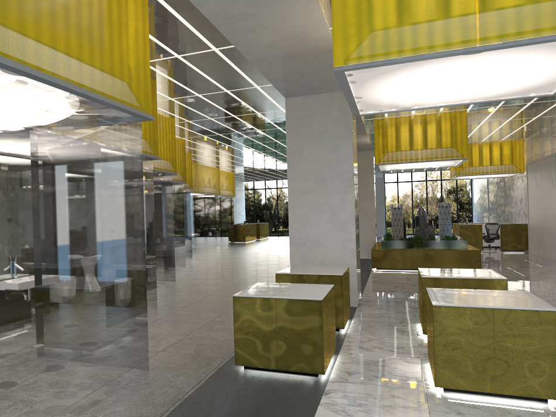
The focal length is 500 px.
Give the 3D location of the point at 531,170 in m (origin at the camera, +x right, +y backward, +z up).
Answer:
(11.90, -28.27, 1.79)

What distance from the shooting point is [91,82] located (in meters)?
5.88

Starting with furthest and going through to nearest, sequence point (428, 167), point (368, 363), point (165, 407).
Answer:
point (428, 167) > point (368, 363) > point (165, 407)

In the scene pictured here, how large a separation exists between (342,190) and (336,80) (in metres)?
2.75

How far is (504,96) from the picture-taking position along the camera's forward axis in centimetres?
929

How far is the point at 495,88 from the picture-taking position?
339 inches

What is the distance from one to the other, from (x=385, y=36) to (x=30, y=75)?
166 inches

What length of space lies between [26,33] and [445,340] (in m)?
6.15

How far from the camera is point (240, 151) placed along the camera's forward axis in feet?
92.6

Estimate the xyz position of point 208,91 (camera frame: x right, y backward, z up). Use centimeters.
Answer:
(-194, -1428, 334)

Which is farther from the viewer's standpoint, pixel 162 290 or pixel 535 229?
pixel 535 229

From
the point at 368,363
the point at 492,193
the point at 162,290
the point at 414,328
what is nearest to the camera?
the point at 368,363

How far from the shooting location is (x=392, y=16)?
6.56m

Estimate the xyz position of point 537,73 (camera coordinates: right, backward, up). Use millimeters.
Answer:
(3357, -7841, 1807)

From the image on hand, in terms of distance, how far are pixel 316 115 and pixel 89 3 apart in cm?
821

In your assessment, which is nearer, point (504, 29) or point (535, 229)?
point (504, 29)

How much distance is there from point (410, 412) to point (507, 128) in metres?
22.1

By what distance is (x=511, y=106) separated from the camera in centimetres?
2027

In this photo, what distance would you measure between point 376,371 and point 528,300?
2.16 metres

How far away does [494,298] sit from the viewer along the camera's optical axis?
7574mm

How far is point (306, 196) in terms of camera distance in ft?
44.2

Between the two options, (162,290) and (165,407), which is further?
(162,290)

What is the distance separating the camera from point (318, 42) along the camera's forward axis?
9.37 metres
